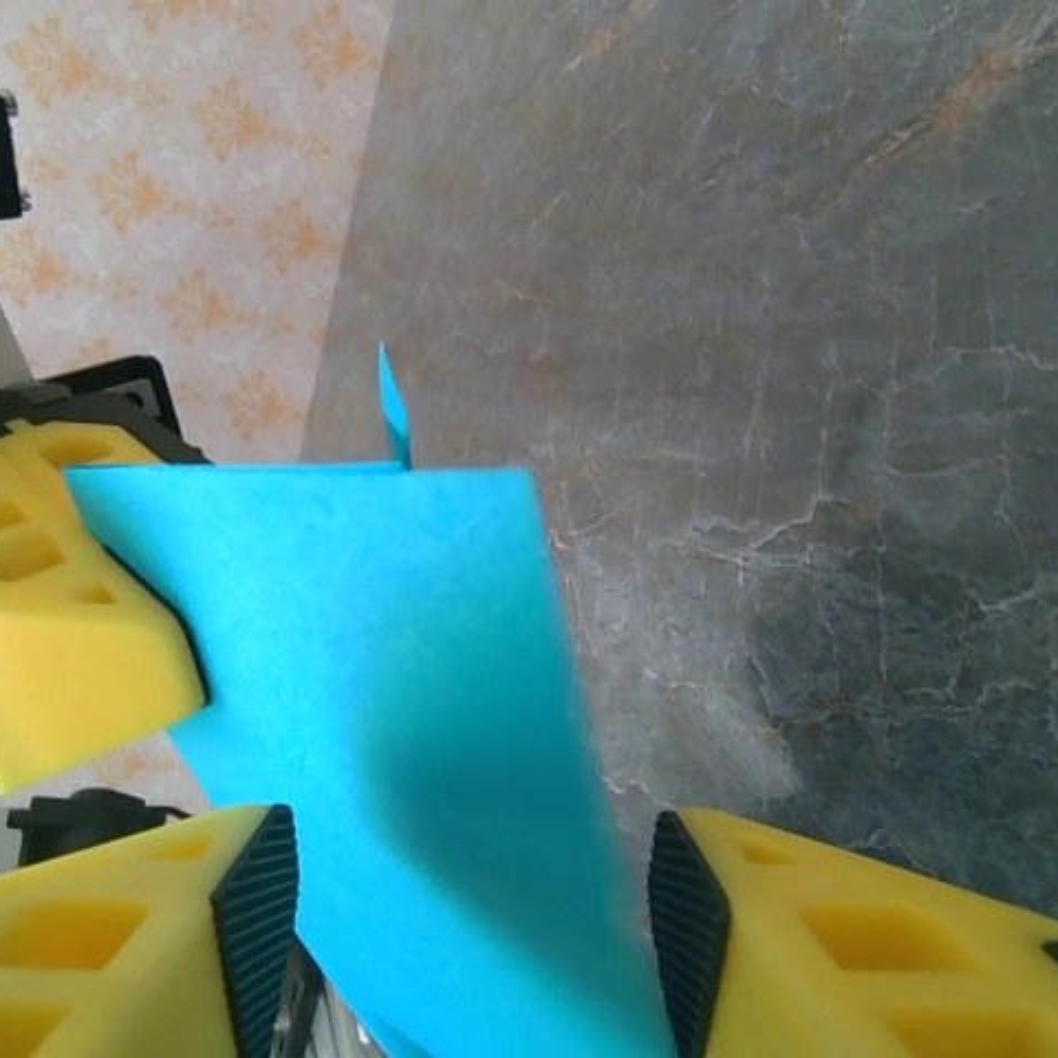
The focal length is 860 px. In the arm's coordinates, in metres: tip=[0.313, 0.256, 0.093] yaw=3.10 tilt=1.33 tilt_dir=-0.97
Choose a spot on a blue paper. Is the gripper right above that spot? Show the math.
Blue paper: at (378, 618)
Going straight down, the gripper lands at: (475, 846)
Gap right in the image ≈ 0.017 m (as if seen from straight overhead; perspective puts the point's pixel left of the landing spot)
Gap up in the image ≈ 0.019 m
Image right, in the arm's axes = (cos(yaw), sin(yaw)) = (cos(3.10), sin(3.10)) = (-0.999, 0.042)
Image up, in the arm's axes = (-sin(yaw), cos(yaw)) = (-0.042, -0.999)
Move = gap right × image right + gap up × image up = 0.017 × (-0.999, 0.042) + 0.019 × (-0.042, -0.999) = (-0.018, -0.018) m
New position = tip + move = (0.313, 0.256) + (-0.018, -0.018) = (0.295, 0.238) m
Length of the move = √((-0.018)² + (-0.018)²) = 0.025 m
Lined up (within 0.02 m)? 0.025 ≥ 0.02, so no
